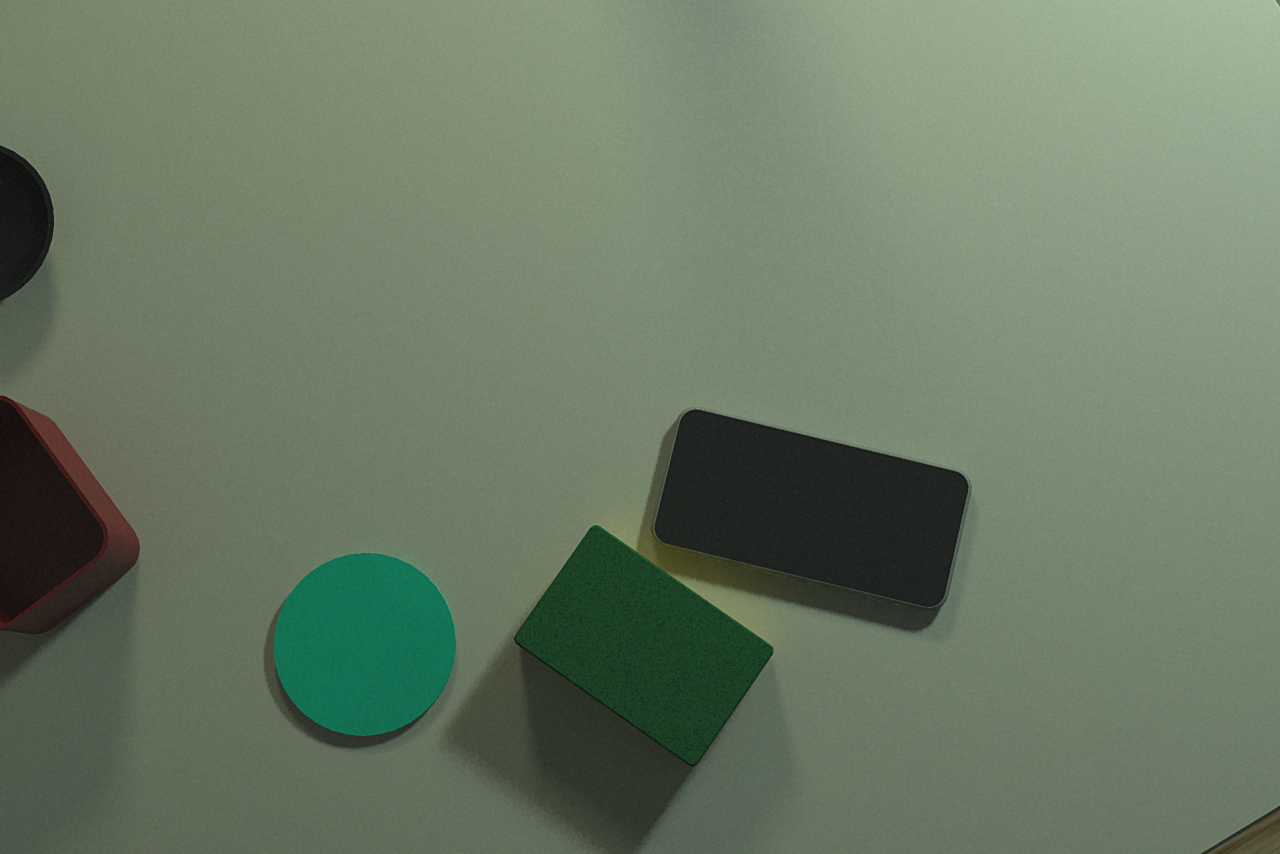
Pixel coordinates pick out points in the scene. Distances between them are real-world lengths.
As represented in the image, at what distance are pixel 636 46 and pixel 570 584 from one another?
282 millimetres

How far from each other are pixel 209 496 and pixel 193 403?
0.048 metres

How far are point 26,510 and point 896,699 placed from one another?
0.442 m

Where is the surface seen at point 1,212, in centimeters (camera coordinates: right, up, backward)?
(-32.5, 10.9, -104.1)

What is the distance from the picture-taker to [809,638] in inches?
39.75

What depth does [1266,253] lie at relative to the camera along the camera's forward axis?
103.4cm

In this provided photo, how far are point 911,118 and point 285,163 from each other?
32.1cm

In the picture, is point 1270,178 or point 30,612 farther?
point 1270,178

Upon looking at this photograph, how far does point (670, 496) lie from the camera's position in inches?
39.84

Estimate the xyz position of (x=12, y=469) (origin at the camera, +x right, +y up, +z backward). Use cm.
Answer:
(-31.4, -2.1, -102.4)

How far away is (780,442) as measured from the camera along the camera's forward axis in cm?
101.5

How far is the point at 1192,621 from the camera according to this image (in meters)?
1.008

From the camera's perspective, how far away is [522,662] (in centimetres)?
101.0

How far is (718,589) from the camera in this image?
1.014 meters

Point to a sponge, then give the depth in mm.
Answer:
(644, 645), 979 mm

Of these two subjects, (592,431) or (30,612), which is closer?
(30,612)

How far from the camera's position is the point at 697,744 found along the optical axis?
3.189ft
